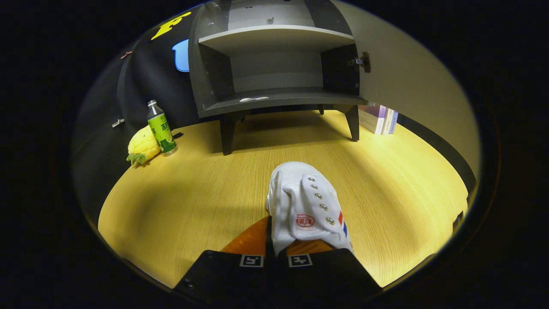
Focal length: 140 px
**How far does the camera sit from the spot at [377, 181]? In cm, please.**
19.7cm

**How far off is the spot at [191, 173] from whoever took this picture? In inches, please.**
10.0in

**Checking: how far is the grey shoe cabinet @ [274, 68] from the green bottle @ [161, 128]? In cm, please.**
42.7cm

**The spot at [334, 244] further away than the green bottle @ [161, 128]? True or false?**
False

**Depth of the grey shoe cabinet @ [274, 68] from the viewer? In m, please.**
0.395m

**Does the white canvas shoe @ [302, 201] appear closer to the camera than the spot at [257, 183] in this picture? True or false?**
True

